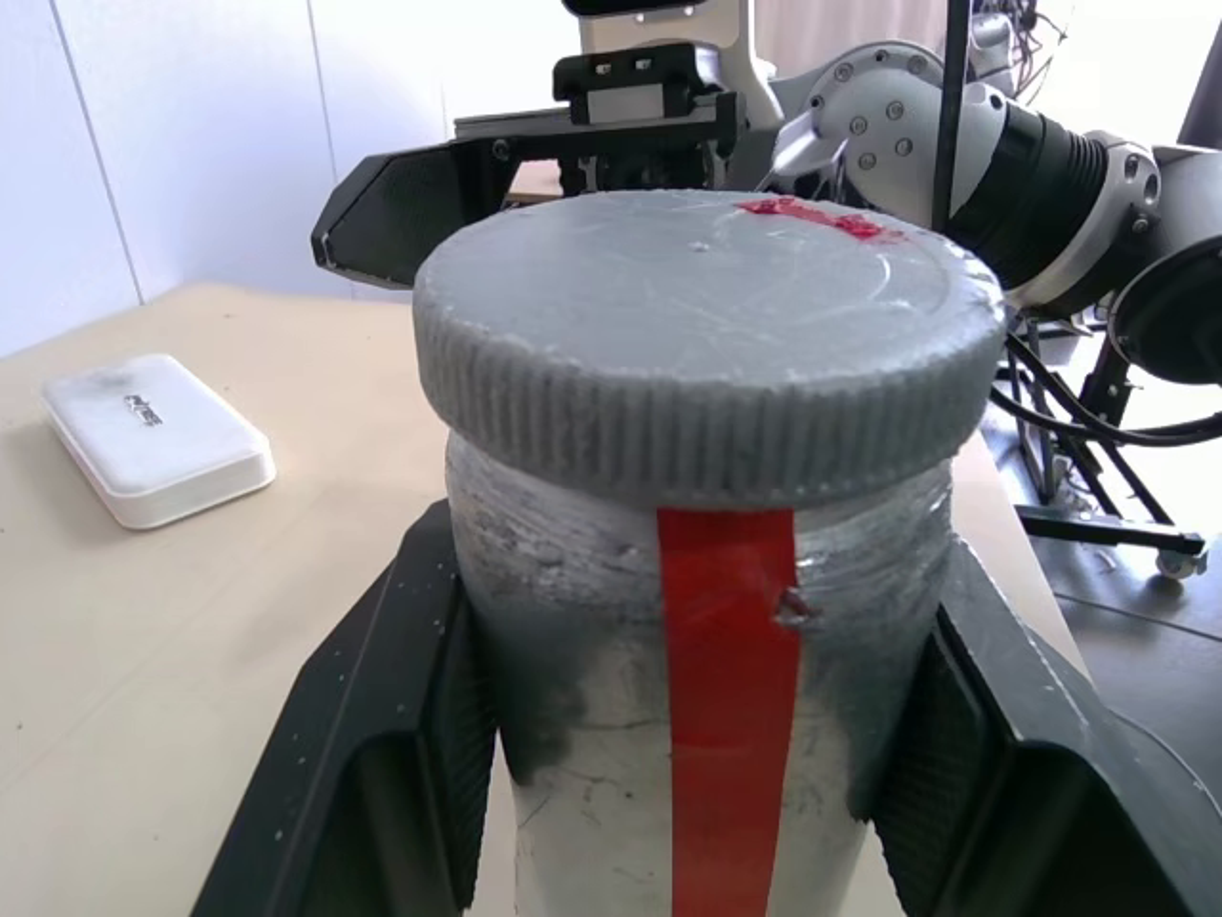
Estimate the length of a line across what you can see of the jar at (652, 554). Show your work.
True size ≈ 4.2 cm
Edges: (459, 554), (946, 554)
Size in pixels = 946 - 459 = 487 px
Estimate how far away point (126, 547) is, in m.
0.385
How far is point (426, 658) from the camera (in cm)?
6.2
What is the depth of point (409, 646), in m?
0.063
